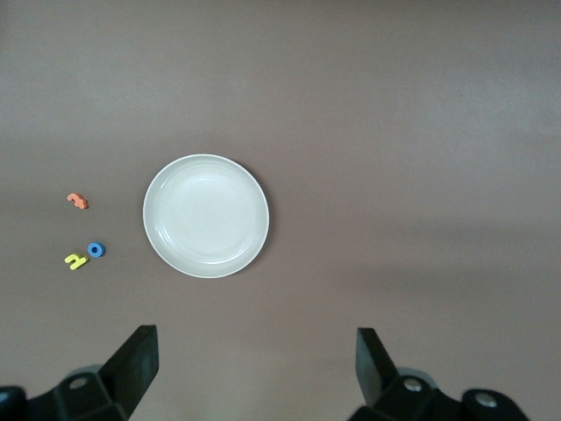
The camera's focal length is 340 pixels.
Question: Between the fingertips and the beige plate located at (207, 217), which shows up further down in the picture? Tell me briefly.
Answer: The fingertips are further down in the picture.

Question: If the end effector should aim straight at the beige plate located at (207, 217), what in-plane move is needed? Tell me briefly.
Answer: You'd go 10.8 cm left and 0.6 cm up.

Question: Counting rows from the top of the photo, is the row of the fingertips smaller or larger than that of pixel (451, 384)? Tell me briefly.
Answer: The row number is smaller for the fingertips.

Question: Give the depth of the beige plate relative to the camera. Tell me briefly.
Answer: Roughly 55.2 cm from the viewpoint.

